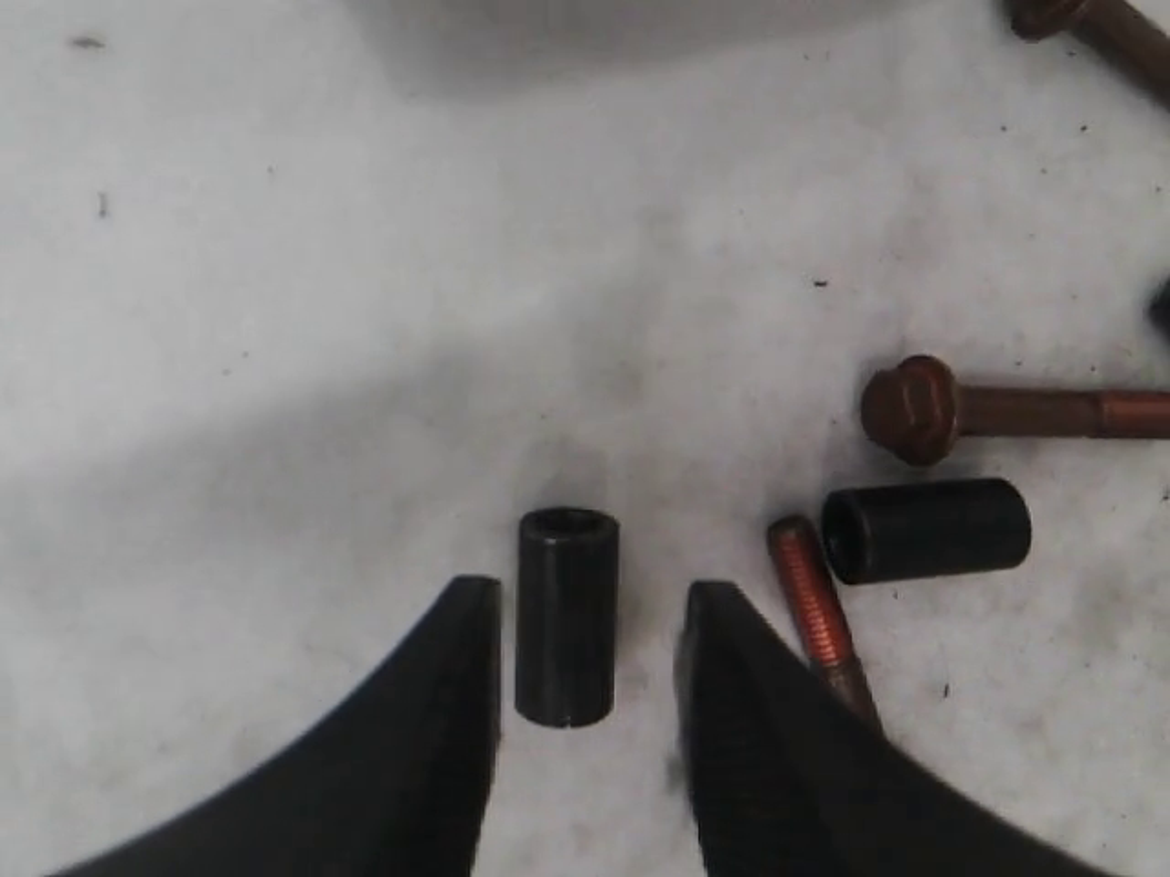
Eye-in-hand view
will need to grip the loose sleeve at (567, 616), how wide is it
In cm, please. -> Approximately 1.8 centimeters.
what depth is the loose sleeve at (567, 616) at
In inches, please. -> Close to 5.8 inches.
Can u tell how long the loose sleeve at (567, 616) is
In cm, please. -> It's 3.7 centimeters long.
